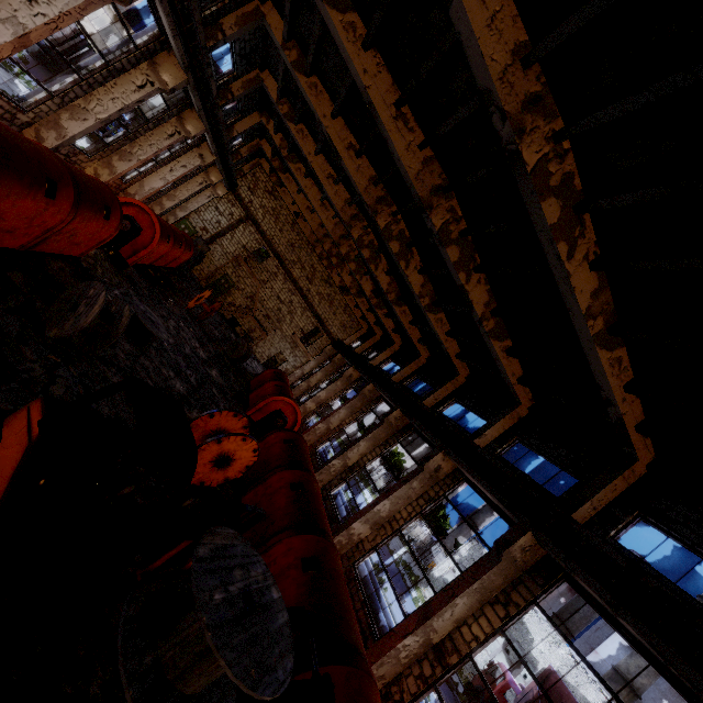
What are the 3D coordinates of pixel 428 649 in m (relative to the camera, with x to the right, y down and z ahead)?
(1.99, 7.65, 9.02)

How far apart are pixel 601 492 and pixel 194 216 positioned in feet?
106

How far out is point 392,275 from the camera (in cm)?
1966

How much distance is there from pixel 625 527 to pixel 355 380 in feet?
61.4

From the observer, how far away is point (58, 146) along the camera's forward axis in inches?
487

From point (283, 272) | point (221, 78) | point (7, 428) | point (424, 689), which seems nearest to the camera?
point (7, 428)

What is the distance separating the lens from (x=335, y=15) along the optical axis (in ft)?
31.6

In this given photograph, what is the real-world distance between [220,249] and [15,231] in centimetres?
2416

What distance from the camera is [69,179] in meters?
8.42

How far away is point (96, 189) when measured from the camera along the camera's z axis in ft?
32.5

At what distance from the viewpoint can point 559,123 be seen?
704 centimetres

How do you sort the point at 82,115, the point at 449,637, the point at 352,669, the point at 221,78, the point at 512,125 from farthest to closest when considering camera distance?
the point at 221,78, the point at 82,115, the point at 449,637, the point at 512,125, the point at 352,669

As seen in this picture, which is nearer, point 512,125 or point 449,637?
point 512,125

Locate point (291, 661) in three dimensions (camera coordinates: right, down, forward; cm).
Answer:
(-60, 310, 351)

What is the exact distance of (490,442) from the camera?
1380cm

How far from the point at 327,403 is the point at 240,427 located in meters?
15.6

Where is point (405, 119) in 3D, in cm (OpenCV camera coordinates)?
(164, -701, 1061)

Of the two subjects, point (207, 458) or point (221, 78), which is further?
point (221, 78)

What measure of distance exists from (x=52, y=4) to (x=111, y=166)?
9294 mm

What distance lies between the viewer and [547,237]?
7676 mm

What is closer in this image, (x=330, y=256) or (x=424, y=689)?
(x=424, y=689)

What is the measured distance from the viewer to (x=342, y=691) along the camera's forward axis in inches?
209

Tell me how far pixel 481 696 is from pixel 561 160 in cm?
2654
